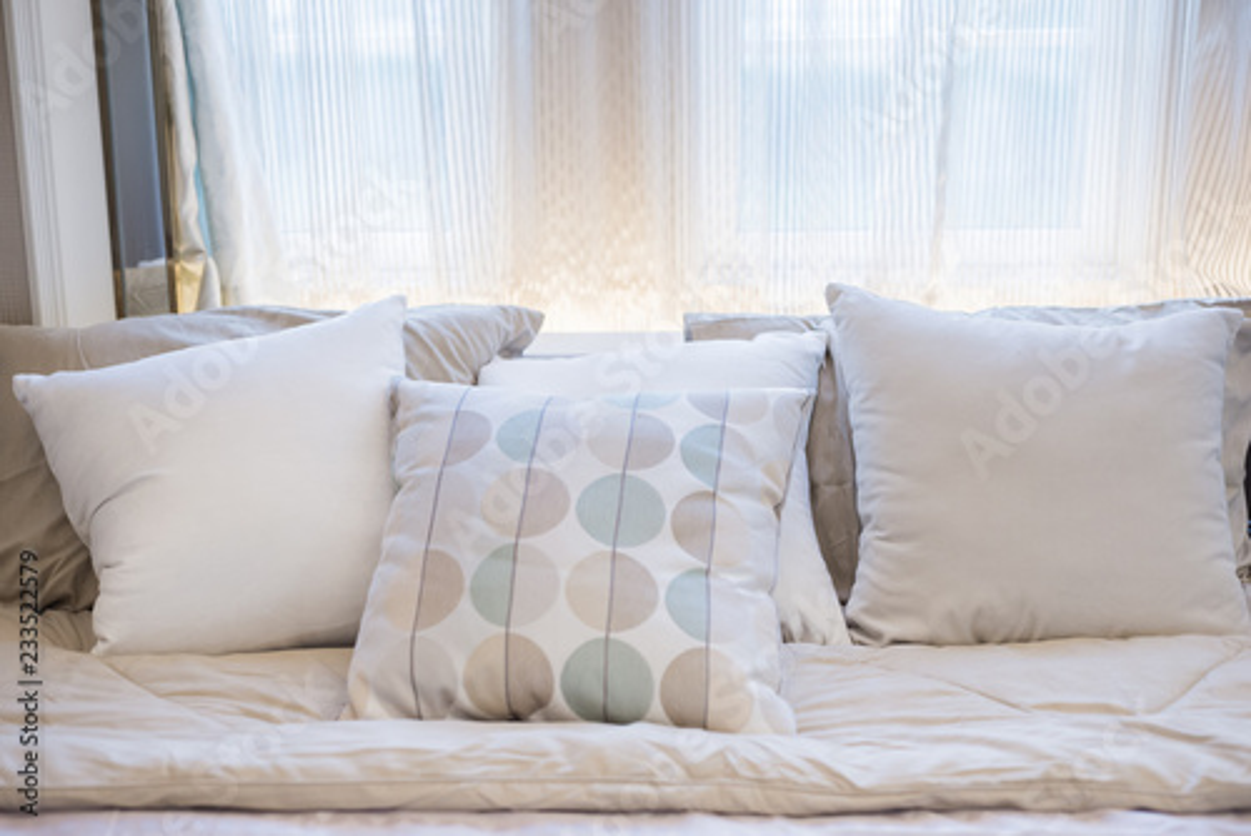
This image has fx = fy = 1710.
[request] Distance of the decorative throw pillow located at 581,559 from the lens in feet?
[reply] 6 feet
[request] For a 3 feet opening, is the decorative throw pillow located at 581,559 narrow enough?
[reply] yep
